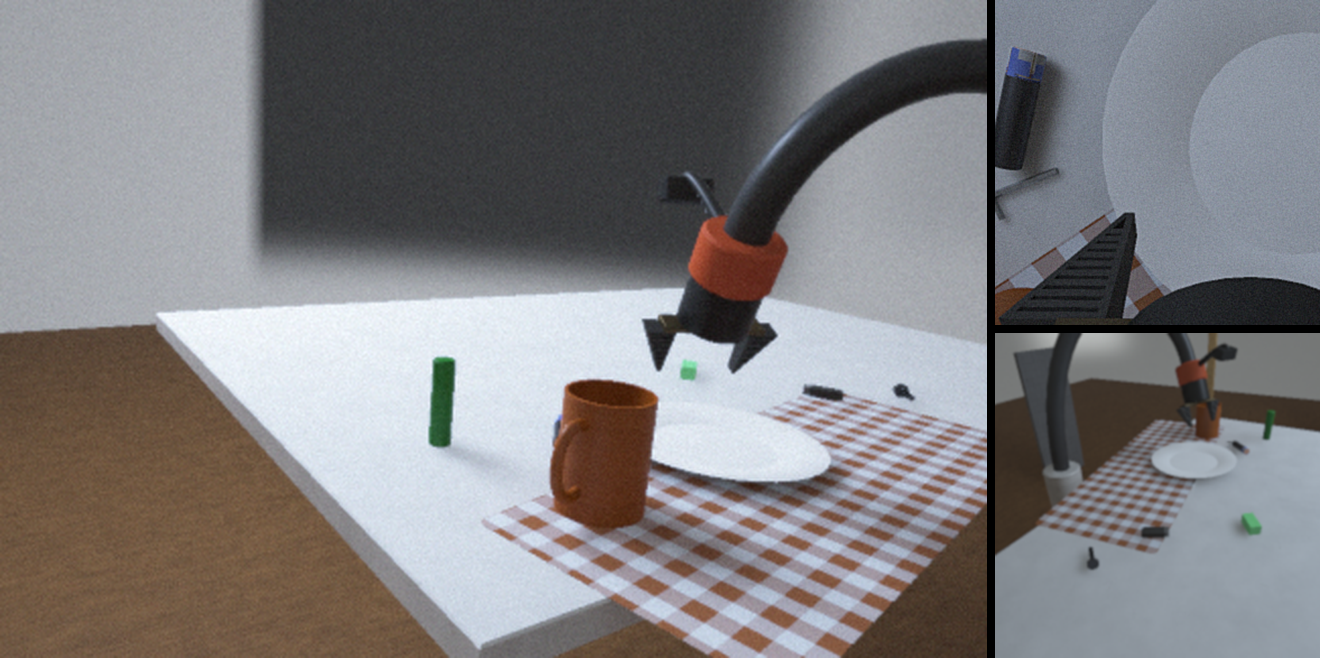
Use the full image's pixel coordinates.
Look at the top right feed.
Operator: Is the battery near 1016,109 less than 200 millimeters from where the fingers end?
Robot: Yes
